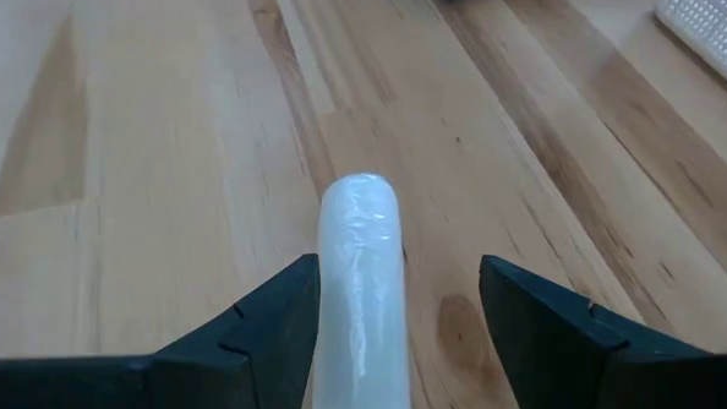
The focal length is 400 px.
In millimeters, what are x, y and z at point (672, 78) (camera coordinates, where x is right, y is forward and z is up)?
(165, 208, 67)

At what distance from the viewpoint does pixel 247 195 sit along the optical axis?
15.4 cm

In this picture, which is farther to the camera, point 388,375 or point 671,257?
point 671,257

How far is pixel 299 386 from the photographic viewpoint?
0.276 ft

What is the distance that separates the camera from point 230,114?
0.175 m

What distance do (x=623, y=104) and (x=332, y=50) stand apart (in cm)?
14.9

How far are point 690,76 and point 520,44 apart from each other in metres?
0.093

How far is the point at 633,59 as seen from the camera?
0.215 m

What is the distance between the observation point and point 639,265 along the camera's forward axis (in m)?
0.149

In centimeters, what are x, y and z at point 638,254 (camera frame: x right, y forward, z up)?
(10.7, 15.1, -1.9)

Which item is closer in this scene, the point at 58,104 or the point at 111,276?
the point at 111,276

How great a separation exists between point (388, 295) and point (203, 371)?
0.241 feet

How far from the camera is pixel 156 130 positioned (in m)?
0.167

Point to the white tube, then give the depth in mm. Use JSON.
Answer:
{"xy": [361, 305], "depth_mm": 111}

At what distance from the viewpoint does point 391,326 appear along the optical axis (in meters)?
0.110

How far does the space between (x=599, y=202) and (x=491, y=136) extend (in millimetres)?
52

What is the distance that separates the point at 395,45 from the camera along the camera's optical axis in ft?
0.679

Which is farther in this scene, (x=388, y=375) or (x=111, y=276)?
(x=111, y=276)
